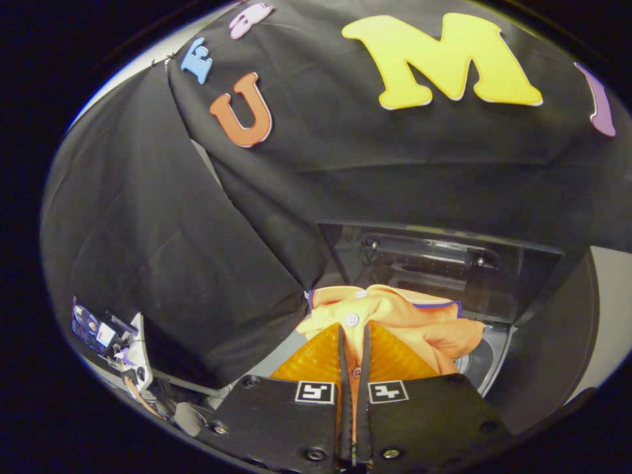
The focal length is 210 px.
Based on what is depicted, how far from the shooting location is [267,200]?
870 mm

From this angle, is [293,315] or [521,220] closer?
[521,220]

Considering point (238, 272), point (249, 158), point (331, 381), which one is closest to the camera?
point (331, 381)

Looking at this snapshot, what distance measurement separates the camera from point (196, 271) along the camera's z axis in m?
0.879

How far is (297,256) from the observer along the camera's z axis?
42.97 inches

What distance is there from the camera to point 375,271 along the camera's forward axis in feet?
1.094

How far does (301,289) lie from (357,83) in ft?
3.862

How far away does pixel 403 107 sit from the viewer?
350 mm

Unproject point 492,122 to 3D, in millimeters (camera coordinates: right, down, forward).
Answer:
(346, -284, 257)

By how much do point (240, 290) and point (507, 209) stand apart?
1.202 meters

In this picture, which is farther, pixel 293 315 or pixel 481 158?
pixel 293 315

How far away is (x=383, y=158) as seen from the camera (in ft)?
1.619

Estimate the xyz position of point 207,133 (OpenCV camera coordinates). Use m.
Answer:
(-0.489, -0.491, 0.704)

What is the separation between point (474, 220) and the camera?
0.482m

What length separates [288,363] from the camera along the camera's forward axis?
3.27 inches

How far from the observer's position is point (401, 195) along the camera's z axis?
1.841ft

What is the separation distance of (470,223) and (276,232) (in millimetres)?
808

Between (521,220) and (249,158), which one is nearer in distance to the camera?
(521,220)

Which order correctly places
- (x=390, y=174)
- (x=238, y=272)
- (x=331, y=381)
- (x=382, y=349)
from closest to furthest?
1. (x=331, y=381)
2. (x=382, y=349)
3. (x=390, y=174)
4. (x=238, y=272)

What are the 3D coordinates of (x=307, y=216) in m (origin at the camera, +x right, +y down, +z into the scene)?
(-0.035, -0.095, 0.856)

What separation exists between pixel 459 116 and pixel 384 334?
47.6cm

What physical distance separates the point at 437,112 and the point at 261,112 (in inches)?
19.79

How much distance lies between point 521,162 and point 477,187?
0.151 m
